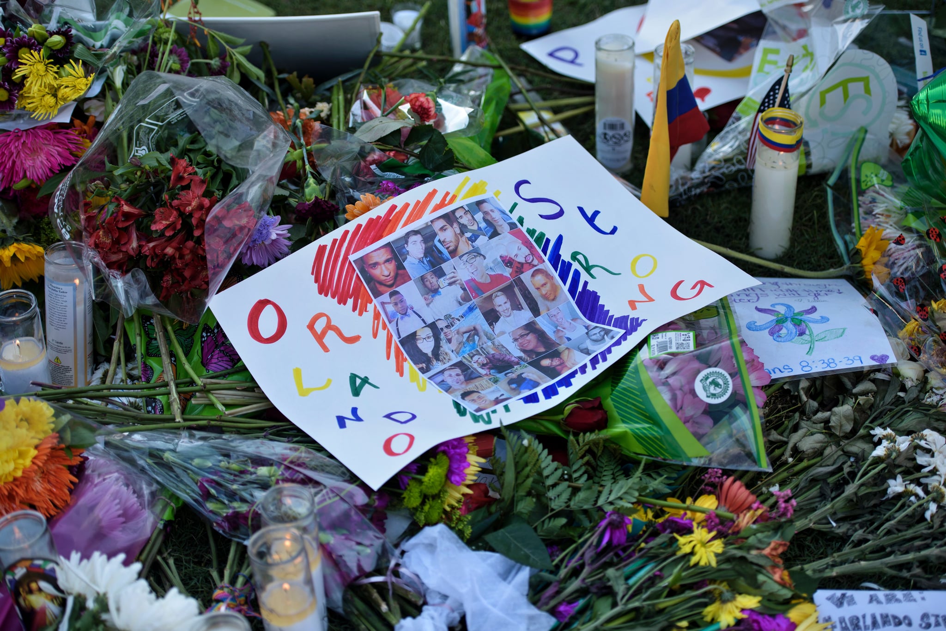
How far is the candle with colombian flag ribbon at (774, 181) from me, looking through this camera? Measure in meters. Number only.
1.68

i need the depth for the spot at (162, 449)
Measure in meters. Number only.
1.34

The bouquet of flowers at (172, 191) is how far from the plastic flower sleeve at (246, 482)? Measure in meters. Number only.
0.38

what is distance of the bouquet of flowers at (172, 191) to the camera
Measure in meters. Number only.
1.41

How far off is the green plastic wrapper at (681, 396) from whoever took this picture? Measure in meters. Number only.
1.35

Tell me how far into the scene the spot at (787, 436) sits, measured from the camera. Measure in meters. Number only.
1.43

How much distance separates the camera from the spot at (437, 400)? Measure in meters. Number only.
1.38

